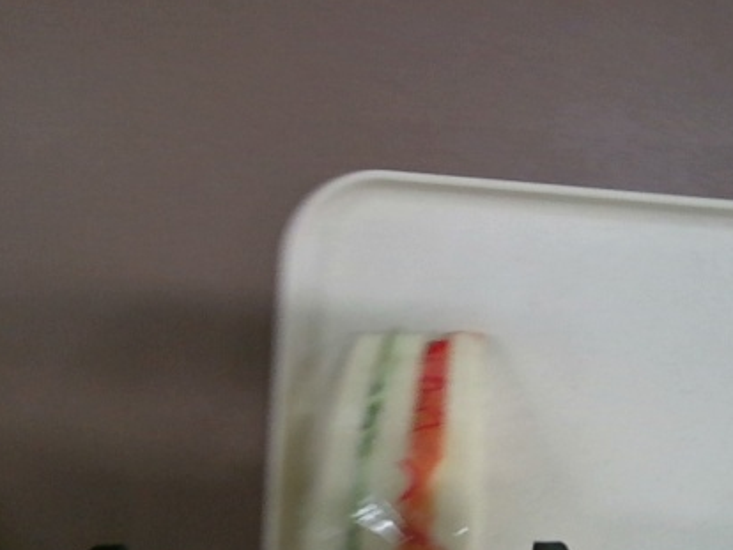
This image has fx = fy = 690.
> How far from the camera would you say the tray @ (732,425) is in metres?
approx. 0.245 metres
> The sandwich @ (406,496) is less than 0.1 metres from camera, true? (yes/no)
no
> does the camera sit more than 0.5 metres from the spot at pixel (415,152)
(yes/no)
no
> Estimate how far the tray @ (732,425) lies from the sandwich @ (406,496) in the physical scene. Answer in metres.
approx. 0.135 metres
> Tell me the distance from the viewpoint to the spot at pixel (16,227). Answer in metres.
approx. 0.285 metres
> Can you tell me whether the spot at pixel (537,488) or the spot at pixel (383,508) is closer to the camera?
the spot at pixel (383,508)
> What depth does the camera see the spot at pixel (25,329) at in metres?
approx. 0.287 metres
